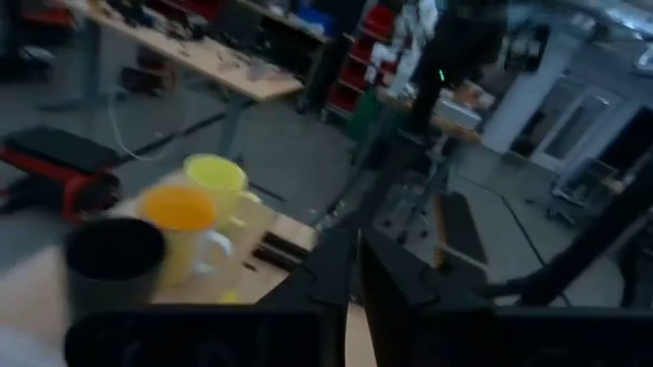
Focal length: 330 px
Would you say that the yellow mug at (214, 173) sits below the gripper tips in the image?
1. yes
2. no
2. no
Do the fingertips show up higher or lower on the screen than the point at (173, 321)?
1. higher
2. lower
1. higher
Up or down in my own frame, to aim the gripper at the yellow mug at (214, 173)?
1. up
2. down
2. down
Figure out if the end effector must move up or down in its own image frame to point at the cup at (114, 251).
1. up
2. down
2. down
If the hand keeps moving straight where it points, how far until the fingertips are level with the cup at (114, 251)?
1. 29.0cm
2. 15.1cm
2. 15.1cm
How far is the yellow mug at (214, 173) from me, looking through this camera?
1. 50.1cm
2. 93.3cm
1. 50.1cm
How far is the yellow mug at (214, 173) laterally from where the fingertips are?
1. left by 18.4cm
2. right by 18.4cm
1. left by 18.4cm
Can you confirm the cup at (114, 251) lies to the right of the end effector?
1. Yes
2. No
2. No
